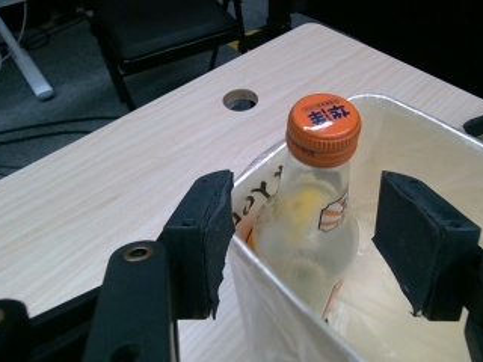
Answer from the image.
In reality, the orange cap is 2.6 cm wide.
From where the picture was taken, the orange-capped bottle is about 15.3 cm away.
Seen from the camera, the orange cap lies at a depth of 11.8 cm.
